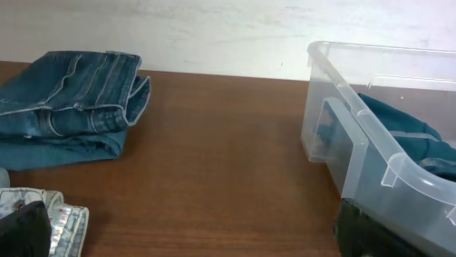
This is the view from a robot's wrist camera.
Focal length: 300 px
To push the dark garment at (439,157) aside, should the gripper travel along the right or left part of the frame?
Options: left | right
right
Looking at this photo directly, which side of the picture is the dark garment at (439,157) on, left or right?
Options: right | left
right
